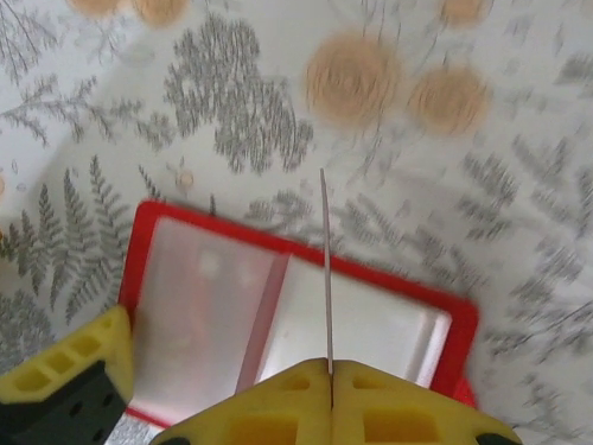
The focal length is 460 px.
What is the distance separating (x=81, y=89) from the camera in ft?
0.81

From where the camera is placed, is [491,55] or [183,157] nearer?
[491,55]

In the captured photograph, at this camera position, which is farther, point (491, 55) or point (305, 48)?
point (305, 48)

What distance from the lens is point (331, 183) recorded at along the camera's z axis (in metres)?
0.20

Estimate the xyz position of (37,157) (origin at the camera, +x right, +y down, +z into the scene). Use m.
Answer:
(-0.142, -0.036, 0.260)

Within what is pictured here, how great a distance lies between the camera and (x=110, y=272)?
0.25 metres

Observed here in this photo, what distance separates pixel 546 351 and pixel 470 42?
127 mm

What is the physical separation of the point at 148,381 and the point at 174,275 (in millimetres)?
57

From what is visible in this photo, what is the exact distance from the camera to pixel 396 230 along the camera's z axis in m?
0.19

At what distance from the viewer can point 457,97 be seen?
182mm

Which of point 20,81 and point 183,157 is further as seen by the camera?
point 20,81

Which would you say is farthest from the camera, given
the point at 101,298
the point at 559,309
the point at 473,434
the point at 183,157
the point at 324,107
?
the point at 101,298

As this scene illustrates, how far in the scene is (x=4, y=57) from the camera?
0.864 feet

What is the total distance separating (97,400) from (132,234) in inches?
2.87

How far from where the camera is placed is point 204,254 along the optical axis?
21.5 centimetres

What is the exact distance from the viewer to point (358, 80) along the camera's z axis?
0.640 feet

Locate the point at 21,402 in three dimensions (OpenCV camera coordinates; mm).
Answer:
(-97, 64, 171)

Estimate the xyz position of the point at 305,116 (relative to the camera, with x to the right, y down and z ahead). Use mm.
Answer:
(4, -47, 205)

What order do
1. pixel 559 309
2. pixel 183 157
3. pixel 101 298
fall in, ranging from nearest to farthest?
pixel 559 309
pixel 183 157
pixel 101 298

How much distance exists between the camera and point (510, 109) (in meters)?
0.17

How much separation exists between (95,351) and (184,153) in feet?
0.32

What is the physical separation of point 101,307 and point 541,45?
0.793 ft

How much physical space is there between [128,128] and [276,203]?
0.09 metres
